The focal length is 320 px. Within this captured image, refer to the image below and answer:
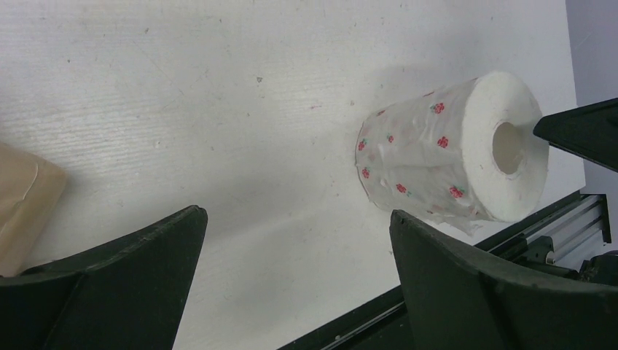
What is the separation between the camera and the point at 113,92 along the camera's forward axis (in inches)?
8.16

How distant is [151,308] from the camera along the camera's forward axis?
10.0cm

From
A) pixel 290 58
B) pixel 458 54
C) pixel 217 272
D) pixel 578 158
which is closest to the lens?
pixel 217 272

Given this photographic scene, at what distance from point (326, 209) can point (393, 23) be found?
0.209m

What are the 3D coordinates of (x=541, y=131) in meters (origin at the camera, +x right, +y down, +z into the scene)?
(0.151, -0.031, 0.201)

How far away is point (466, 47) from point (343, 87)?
0.671 feet

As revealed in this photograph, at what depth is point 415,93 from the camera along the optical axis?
34.5cm

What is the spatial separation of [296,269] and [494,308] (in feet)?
0.714

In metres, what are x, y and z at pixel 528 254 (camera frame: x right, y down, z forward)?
(0.314, 0.106, 0.442)

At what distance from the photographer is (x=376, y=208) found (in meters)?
0.316

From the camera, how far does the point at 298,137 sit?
0.275m

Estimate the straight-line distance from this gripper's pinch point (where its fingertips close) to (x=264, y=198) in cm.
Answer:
11.3

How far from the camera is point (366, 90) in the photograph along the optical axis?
12.26 inches

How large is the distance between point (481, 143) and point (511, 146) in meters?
0.041

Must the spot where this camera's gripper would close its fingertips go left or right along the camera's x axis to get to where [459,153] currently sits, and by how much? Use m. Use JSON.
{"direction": "right", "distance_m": 0.104}

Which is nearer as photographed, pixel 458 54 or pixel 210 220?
pixel 210 220

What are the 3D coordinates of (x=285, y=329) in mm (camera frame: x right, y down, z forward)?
(-19, 128, 267)

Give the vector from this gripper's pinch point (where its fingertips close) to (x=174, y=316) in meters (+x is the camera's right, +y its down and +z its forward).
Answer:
(-0.044, 0.035, -0.032)

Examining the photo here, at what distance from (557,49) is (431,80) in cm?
31.7

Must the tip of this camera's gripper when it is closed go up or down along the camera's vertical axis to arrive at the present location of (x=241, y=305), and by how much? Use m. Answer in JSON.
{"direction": "down", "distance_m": 0.083}

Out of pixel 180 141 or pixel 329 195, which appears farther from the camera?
pixel 329 195

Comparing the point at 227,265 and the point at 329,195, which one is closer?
the point at 227,265

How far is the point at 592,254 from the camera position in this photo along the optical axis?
1.829 feet

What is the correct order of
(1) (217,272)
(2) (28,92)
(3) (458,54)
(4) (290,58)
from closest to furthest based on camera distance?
1. (2) (28,92)
2. (1) (217,272)
3. (4) (290,58)
4. (3) (458,54)

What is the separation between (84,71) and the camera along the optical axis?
199 millimetres

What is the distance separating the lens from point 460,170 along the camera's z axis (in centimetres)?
20.7

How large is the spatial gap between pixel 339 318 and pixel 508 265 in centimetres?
23.8
